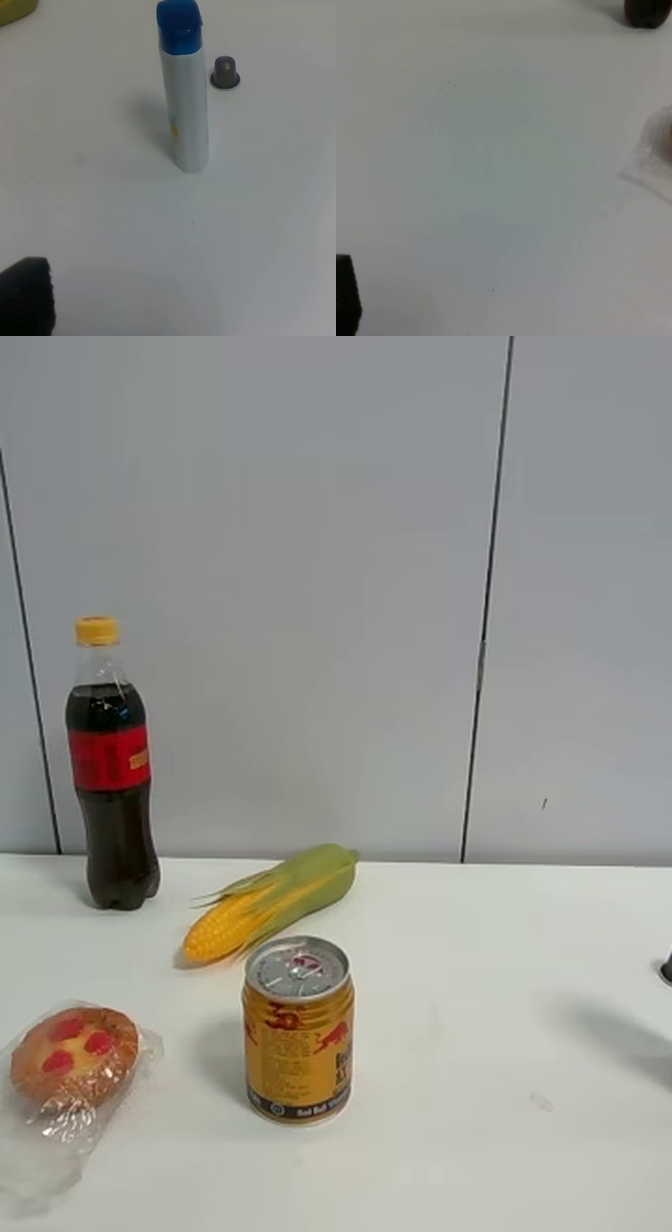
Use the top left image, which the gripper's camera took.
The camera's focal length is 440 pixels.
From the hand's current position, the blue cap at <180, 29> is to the left.
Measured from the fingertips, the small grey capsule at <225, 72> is 410 millimeters away.
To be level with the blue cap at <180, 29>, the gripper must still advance 232 millimeters.
